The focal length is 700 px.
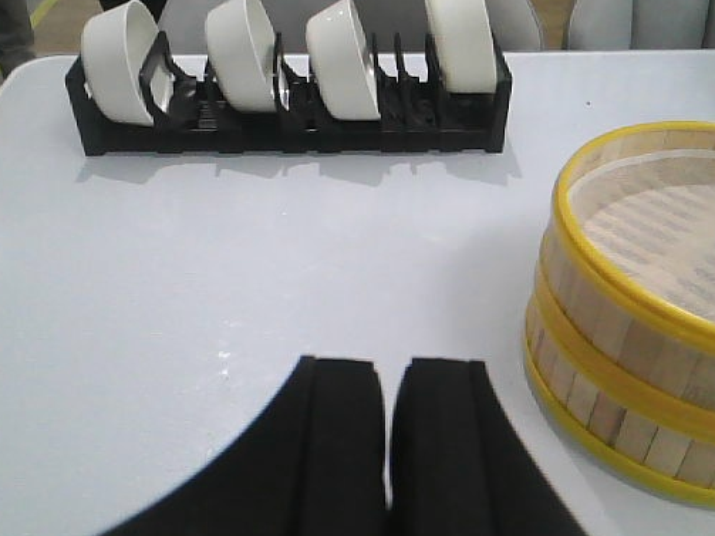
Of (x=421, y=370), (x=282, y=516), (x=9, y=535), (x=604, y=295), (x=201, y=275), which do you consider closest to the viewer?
(x=282, y=516)

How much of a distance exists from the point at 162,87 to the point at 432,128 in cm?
27.3

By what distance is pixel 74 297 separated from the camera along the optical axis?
53.1 cm

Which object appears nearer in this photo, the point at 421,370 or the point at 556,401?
the point at 421,370

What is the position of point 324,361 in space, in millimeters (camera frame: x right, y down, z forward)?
(-5, 15, 114)

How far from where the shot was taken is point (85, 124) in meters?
0.660

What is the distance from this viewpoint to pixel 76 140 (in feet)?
2.299

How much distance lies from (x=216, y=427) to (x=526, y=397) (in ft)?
0.653

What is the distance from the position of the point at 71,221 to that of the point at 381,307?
0.280 meters

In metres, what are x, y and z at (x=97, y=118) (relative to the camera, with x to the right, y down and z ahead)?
(-0.242, -0.140, 0.664)

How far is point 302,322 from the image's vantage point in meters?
0.508

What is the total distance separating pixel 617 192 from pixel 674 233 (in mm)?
49

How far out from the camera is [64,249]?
575mm

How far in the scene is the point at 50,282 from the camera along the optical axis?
54.5 centimetres

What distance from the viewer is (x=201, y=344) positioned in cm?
49.1

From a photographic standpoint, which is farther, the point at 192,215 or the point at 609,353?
the point at 192,215

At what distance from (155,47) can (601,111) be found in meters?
0.470

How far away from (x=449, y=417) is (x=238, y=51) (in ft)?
1.934

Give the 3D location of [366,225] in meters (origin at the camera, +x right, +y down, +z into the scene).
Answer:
(0.007, -0.037, 0.599)

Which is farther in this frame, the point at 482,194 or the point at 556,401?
the point at 482,194

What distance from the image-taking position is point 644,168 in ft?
1.565

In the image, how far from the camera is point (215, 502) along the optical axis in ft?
0.251

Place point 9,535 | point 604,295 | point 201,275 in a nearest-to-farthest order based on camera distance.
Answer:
point 604,295, point 9,535, point 201,275
